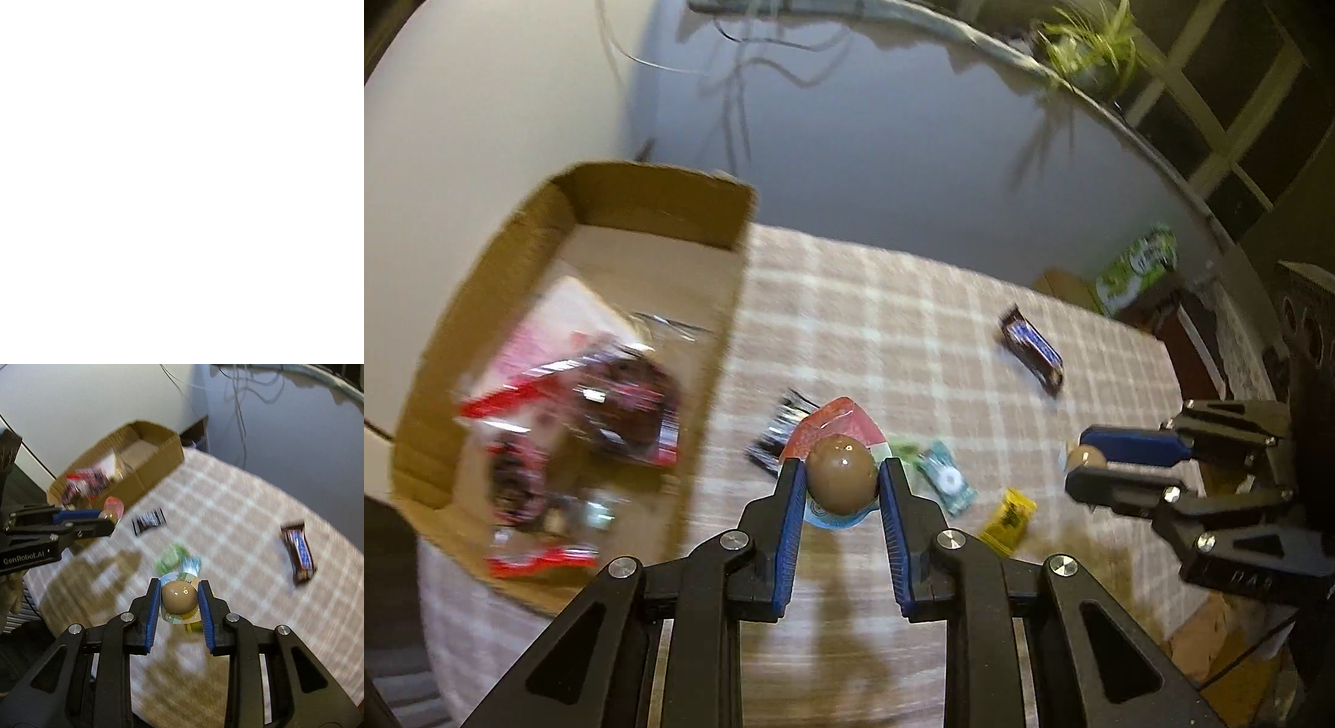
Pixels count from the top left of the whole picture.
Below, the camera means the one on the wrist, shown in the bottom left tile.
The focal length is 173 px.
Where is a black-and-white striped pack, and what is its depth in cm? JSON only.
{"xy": [148, 521], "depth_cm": 25.6}
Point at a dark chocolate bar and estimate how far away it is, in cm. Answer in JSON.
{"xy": [298, 552], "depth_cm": 18.0}
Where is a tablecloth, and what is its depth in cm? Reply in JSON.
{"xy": [246, 521], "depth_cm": 23.2}
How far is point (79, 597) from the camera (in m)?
0.23
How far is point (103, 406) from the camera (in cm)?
29.6
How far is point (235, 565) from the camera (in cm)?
21.2
